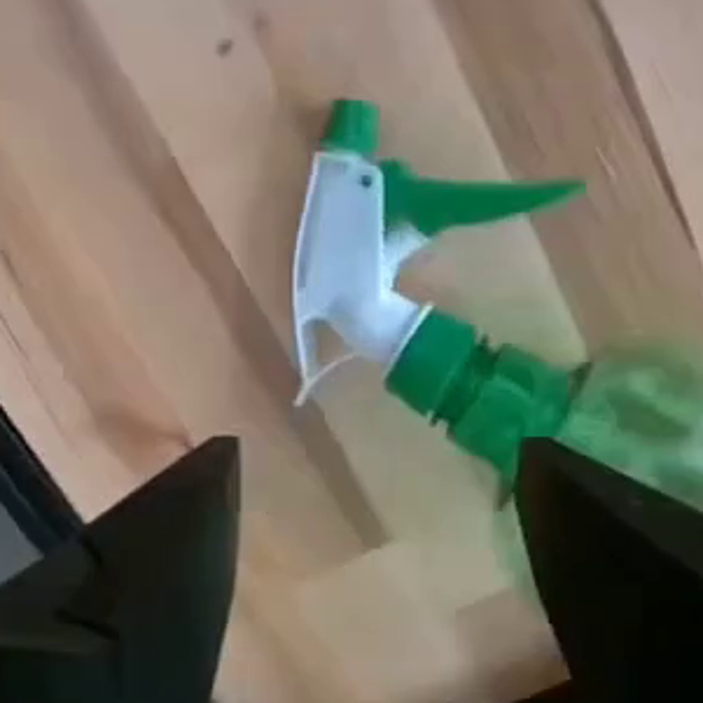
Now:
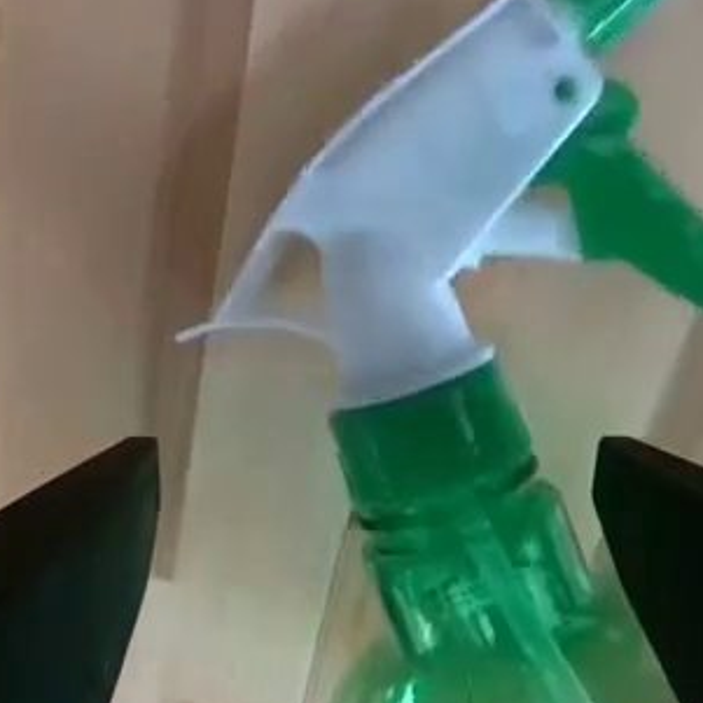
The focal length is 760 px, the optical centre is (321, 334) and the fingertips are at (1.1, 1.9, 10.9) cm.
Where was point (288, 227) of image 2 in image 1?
[305, 320]
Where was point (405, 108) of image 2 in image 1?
[313, 235]
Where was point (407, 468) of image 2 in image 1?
[427, 379]
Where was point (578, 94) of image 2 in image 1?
[373, 180]
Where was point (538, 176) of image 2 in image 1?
[385, 220]
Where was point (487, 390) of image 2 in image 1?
[439, 321]
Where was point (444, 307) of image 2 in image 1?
[393, 300]
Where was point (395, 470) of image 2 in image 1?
[423, 384]
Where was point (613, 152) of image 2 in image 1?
[407, 187]
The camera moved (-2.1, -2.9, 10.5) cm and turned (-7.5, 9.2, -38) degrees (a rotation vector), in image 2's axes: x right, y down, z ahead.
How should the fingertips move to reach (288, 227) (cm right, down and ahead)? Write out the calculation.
Match in image 1: (305, 320)
Lens distortion: small
With the camera's turn undone = (305, 320) rotated by (7.5, -9.2, 38) degrees = (234, 179)
Parallax in x = 234 - 288 = -54 px
Pixels from centre = 234 - 321 = -87 px
Depth = (focal length * move right - pixels from centre * move ahead) / parallax = (760 * (-2.1) - (-87) * 10.5) / (-54) = (-1596 - (-913.5)) / (-54) = -682.5 / (-54) = 12.6 cm
Right of the camera = (x - centre x) * depth / focal length = (288 - 321) * 12.6 / 760 = -0.5 cm
Down from the camera = (y - centre y) * depth / focal length = (227 - 334) * 12.6 / 760 = -1.8 cm
From the fingertips = (right, down, depth) - fingertips = (-0.5, -1.8, 12.6) - (1.1, 1.9, 10.9) = (-1.6, -3.7, 1.7) cm
Between the fingers? no
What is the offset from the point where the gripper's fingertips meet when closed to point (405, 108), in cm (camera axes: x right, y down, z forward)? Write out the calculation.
Match in image 1: (313, 235)
Lens distortion: small
With the camera's turn undone = (313, 235) rotated by (7.5, -9.2, 38) degrees = (295, 114)
Parallax in x = 295 - 405 = -110 px
Pixels from centre = 295 - 321 = -26 px
Depth = (focal length * move right - pixels from centre * move ahead) / parallax = (760 * (-2.1) - (-26) * 10.5) / (-110) = (-1596 - (-273)) / (-110) = -1323 / (-110) = 12.0 cm
Right of the camera = (x - centre x) * depth / focal length = (405 - 321) * 12.0 / 760 = 1.3 cm
Down from the camera = (y - centre y) * depth / focal length = (108 - 334) * 12.0 / 760 = -3.6 cm
From the fingertips = (right, down, depth) - fingertips = (1.3, -3.6, 12.0) - (1.1, 1.9, 10.9) = (0.2, -5.5, 1.1) cm
Between the fingers? no
